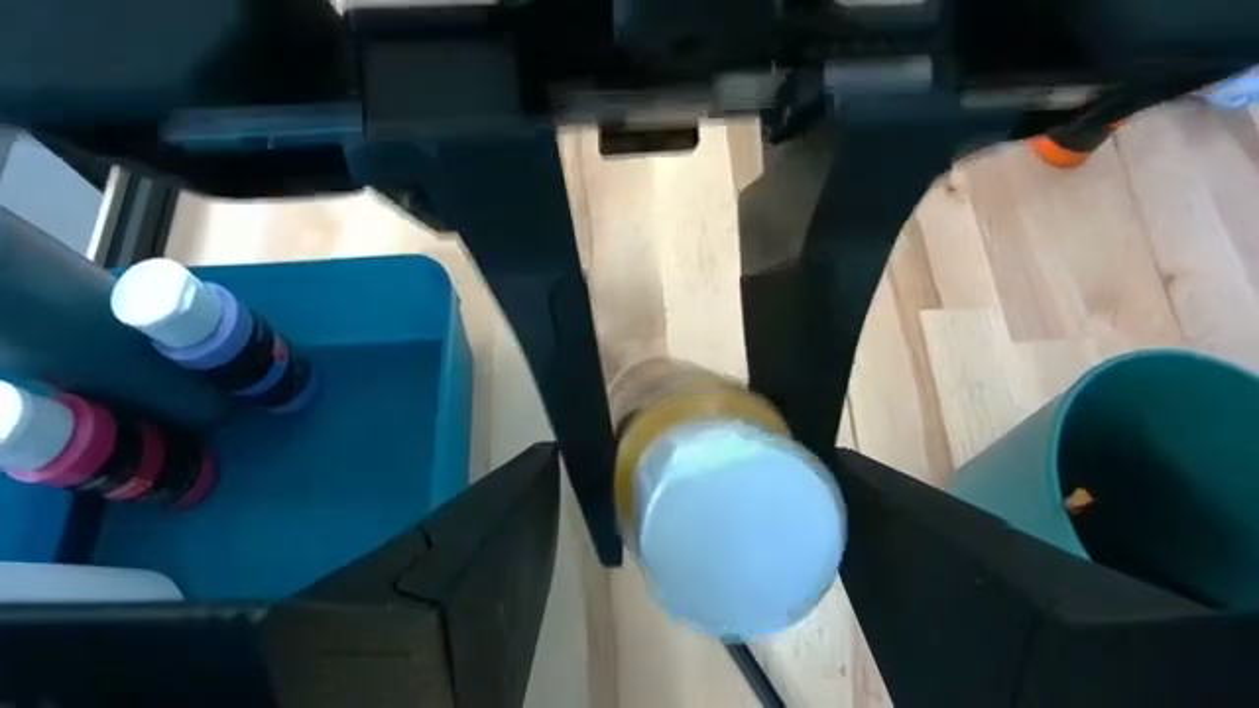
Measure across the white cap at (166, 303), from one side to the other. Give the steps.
Actual span ≈ 2.6 cm
Opposite edges: (149, 335), (185, 269)
Apparent span = sqrt((185 - 149)^2 + (335 - 269)^2) = 75 px
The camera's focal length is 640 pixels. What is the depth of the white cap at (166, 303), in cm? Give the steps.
Depth = focal length * actual span / apparent span = 640 * 2.6 / 75 = 22.2 cm
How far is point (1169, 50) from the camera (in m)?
0.092
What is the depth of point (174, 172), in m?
0.109
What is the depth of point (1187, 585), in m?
0.196
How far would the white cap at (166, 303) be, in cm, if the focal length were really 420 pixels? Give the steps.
Depth = focal length * actual span / apparent span = 420 * 2.6 / 75 = 14.6 cm
